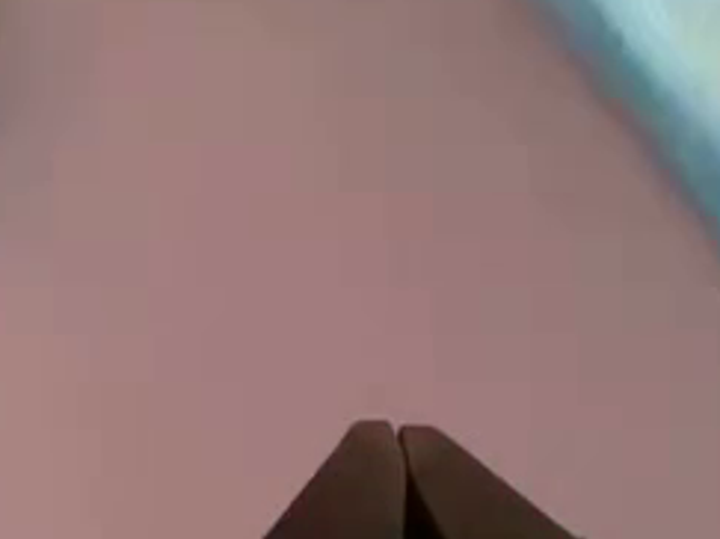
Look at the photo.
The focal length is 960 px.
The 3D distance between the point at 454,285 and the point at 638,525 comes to 6 centimetres.
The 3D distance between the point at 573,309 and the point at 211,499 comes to 8 centimetres.
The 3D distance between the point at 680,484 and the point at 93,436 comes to 12 centimetres.
